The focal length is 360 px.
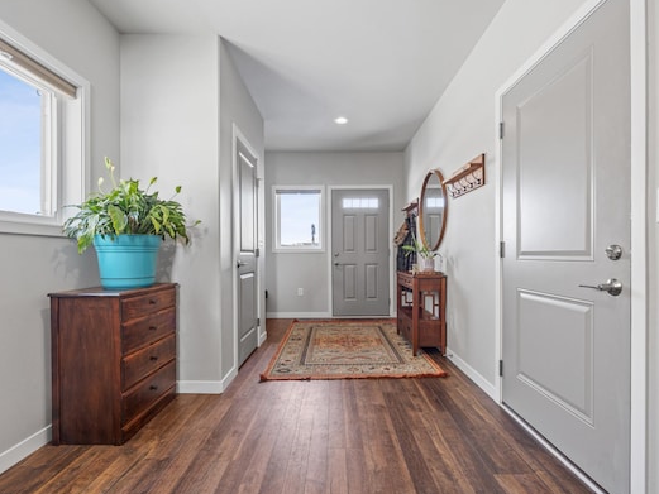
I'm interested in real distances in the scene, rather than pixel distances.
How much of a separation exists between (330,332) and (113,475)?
9.66 feet

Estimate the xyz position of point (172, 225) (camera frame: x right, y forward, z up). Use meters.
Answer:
(-0.93, 2.20, 0.13)

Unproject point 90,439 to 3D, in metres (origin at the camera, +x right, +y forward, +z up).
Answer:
(-1.20, 1.89, -0.97)

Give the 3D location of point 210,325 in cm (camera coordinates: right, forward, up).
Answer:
(-83, 258, -55)

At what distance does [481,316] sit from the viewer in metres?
2.58

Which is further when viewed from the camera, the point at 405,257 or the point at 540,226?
the point at 405,257

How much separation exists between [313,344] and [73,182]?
100 inches

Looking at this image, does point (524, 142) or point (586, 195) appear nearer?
point (586, 195)

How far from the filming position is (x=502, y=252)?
7.26 feet

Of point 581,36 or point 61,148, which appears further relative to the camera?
point 61,148

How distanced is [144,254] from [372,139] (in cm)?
362

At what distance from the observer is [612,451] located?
1337 millimetres

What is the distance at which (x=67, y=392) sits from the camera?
6.19ft

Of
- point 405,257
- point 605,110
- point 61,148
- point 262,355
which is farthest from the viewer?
point 405,257

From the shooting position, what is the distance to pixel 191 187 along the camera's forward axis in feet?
8.46

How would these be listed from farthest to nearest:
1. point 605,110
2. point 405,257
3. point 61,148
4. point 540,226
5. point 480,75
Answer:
1. point 405,257
2. point 480,75
3. point 61,148
4. point 540,226
5. point 605,110

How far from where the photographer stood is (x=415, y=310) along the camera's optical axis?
3.31 m

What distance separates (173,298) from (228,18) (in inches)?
74.7

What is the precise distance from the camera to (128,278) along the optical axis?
7.02 ft

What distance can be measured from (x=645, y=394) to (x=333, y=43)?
2724mm

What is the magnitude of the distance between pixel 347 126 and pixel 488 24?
7.40 feet

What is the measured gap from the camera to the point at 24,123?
1.96m

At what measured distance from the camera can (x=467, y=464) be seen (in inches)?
64.2
